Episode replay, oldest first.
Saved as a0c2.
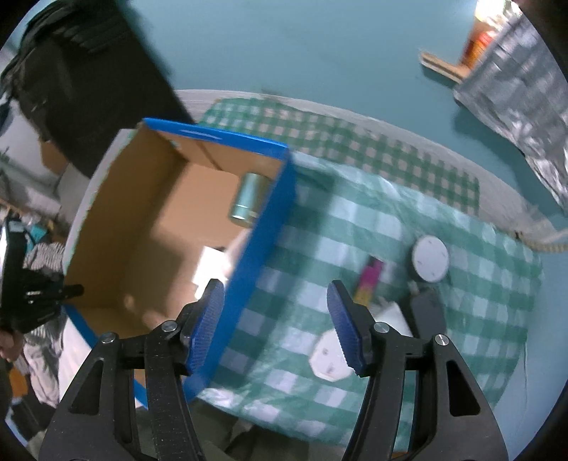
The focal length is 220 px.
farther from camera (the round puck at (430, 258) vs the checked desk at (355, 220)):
checked desk
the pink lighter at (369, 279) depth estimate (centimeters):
24.2
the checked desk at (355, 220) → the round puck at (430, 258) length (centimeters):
11.2
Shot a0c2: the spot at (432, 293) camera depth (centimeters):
19.9
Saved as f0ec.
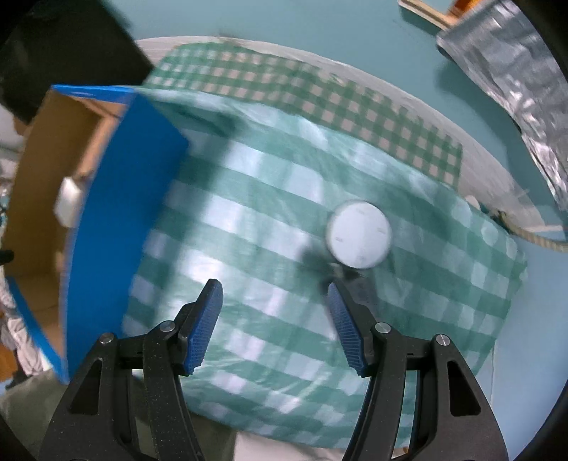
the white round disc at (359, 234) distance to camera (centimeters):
17.8
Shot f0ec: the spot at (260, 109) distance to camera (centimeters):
21.4
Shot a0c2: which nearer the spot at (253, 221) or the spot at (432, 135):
spot at (253, 221)
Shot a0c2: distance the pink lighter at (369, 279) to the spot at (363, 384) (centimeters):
14.1
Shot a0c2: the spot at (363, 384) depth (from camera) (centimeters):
21.3
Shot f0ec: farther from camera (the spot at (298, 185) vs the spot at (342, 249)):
spot at (298, 185)
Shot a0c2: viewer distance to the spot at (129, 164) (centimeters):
25.5
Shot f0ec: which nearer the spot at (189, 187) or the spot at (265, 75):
spot at (189, 187)
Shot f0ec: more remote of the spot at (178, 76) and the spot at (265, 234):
spot at (178, 76)
